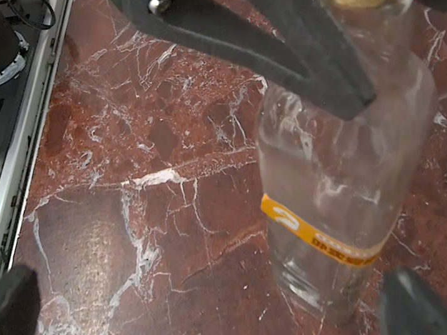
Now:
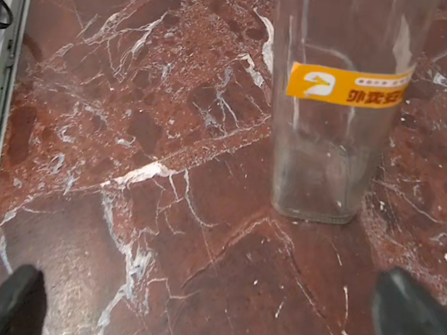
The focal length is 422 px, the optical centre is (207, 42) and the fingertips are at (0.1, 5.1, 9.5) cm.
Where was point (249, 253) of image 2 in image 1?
[242, 261]
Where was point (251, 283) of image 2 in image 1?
[241, 287]
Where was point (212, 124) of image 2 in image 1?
[223, 139]
